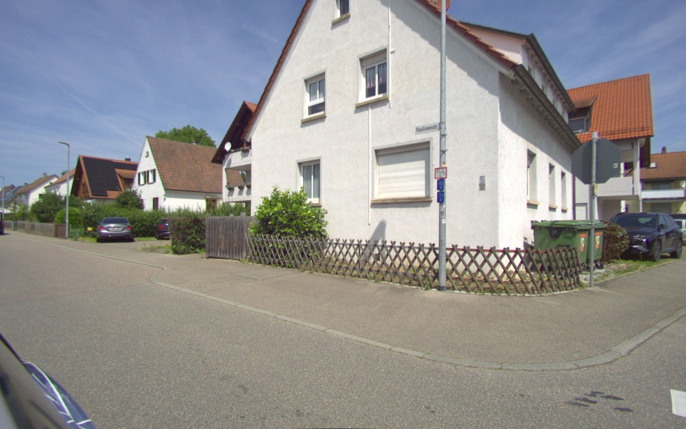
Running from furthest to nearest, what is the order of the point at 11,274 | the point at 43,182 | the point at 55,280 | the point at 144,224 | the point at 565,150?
1. the point at 43,182
2. the point at 144,224
3. the point at 565,150
4. the point at 11,274
5. the point at 55,280

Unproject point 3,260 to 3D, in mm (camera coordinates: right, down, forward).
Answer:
(-12316, 1679, 13119)

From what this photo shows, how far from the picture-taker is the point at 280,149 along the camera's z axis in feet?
41.1

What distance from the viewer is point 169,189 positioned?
3261 cm

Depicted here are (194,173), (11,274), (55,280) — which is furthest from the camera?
(194,173)

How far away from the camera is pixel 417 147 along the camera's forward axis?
9.23m

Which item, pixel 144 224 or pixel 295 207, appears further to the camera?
pixel 144 224

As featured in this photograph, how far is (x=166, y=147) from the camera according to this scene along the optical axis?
119 ft

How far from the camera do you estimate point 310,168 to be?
39.1 feet

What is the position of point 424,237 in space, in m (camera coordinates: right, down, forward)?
(2.15, 0.57, 8.79)

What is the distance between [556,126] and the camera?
11649 millimetres

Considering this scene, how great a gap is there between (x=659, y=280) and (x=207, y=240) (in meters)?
12.5

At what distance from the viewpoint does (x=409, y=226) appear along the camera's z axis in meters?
9.08

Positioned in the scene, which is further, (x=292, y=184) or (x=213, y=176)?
(x=213, y=176)

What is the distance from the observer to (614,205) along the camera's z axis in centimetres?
2606

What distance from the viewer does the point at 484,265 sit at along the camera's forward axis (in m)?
7.88

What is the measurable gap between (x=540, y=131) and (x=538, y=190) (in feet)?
6.04

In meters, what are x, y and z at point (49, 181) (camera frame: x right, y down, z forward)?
(-60.05, -6.40, 74.37)

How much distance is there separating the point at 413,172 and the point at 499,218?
2470 mm

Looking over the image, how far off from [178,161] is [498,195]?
1364 inches

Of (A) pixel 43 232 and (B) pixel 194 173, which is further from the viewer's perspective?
(B) pixel 194 173

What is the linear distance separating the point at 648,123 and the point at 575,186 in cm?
1120

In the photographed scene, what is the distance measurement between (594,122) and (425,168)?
2167 cm
